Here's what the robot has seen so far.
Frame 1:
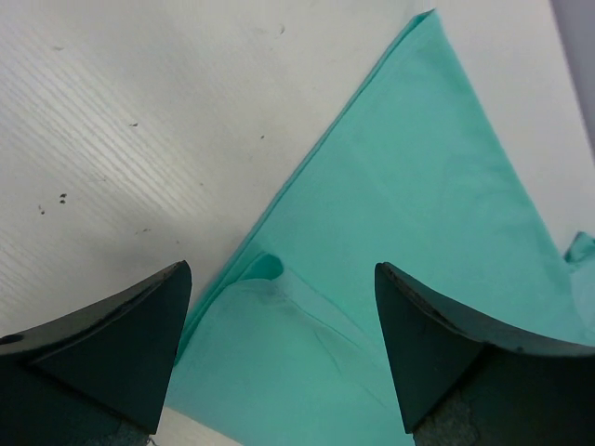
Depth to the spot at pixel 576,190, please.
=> 18.2 in
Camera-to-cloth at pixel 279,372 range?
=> 10.0 in
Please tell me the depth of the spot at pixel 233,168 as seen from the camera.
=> 8.7 in
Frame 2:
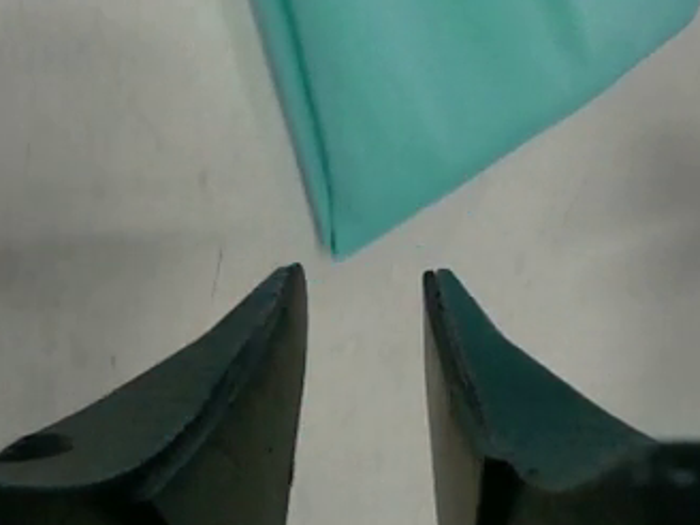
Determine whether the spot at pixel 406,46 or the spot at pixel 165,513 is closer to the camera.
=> the spot at pixel 165,513
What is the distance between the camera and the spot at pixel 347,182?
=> 10.1 in
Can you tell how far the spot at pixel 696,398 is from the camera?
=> 18.0 in
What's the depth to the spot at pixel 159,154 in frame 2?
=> 8.9 in
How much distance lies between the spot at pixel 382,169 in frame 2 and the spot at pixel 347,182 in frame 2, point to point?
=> 0.5 in
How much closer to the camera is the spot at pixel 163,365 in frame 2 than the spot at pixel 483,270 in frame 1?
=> 10.7 in
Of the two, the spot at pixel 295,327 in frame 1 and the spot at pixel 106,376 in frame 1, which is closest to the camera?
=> the spot at pixel 106,376 in frame 1
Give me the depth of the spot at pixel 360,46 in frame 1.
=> 10.3 in
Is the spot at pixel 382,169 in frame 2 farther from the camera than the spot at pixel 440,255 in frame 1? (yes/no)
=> no
